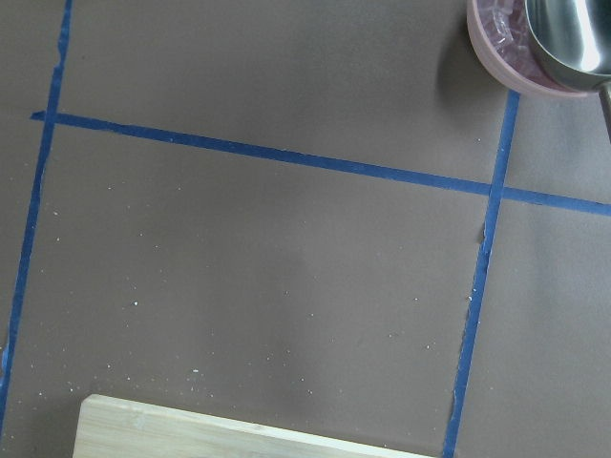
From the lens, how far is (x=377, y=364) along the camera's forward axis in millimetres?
387

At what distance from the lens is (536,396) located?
0.381m

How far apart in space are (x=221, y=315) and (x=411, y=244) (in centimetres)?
17.9

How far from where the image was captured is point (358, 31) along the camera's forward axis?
38.5 centimetres

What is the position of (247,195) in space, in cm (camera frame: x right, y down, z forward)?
(-5.2, -2.9, 39.0)

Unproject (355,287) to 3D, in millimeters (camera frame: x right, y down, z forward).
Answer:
(43, 53, 387)

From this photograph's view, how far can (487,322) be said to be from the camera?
1.256 feet

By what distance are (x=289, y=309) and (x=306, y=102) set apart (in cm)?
18.3

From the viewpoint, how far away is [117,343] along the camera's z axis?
1.299 ft

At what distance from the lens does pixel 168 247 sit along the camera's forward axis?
1.291 ft

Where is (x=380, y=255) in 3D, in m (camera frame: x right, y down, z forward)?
(0.064, 0.024, 0.386)

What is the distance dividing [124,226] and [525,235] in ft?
1.155

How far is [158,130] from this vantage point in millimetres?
393

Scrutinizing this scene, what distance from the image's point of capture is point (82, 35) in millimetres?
395

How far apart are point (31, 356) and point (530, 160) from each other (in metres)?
0.475

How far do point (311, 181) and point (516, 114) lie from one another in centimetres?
18.6

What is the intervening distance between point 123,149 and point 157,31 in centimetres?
10.9

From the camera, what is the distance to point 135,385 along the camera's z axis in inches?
15.58
